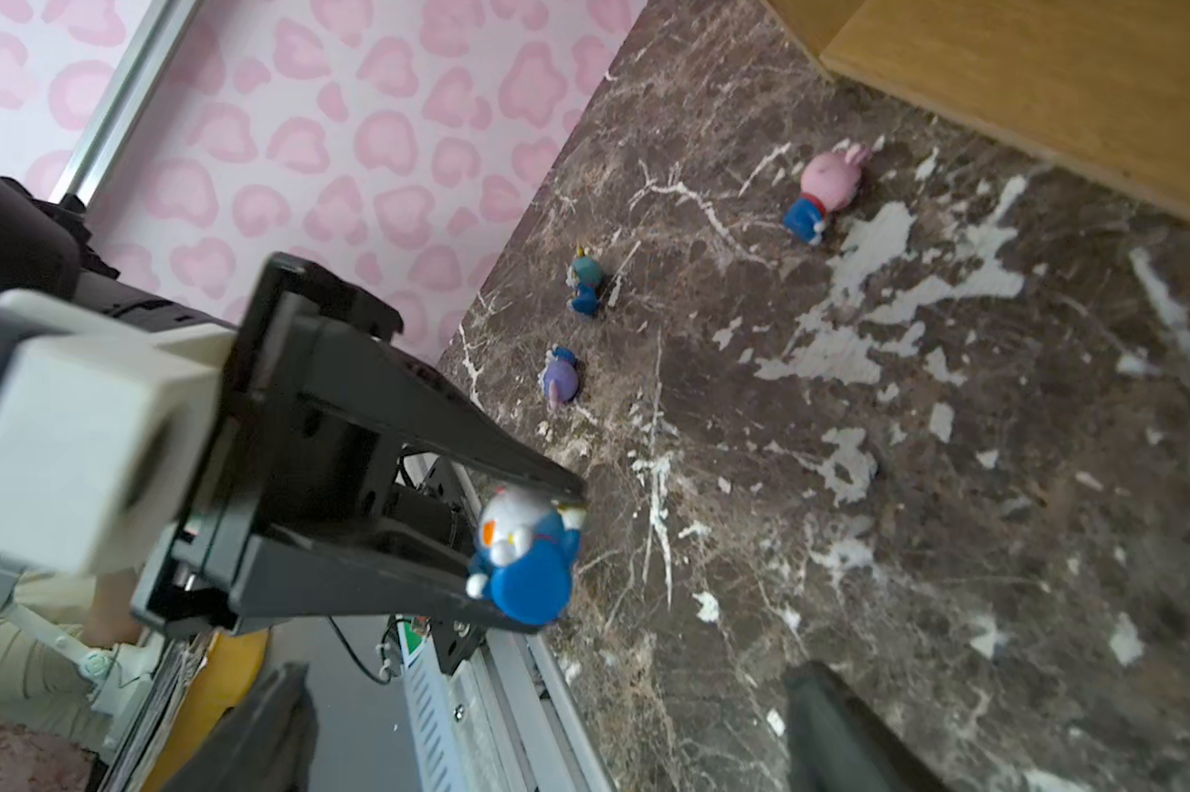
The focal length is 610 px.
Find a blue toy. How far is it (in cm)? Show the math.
Location: (530, 531)
Endpoints: (480, 546), (572, 567)
Size in pixels = √((572 - 480)² + (567 - 546)²) = 94 px
Actual size ≈ 2.3 cm
Distance = focal length × actual size / size in pixels = 610 × 2.3 / 94 = 14.9 cm
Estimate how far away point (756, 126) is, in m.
0.431
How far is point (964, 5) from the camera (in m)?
0.299
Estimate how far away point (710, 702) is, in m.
0.269
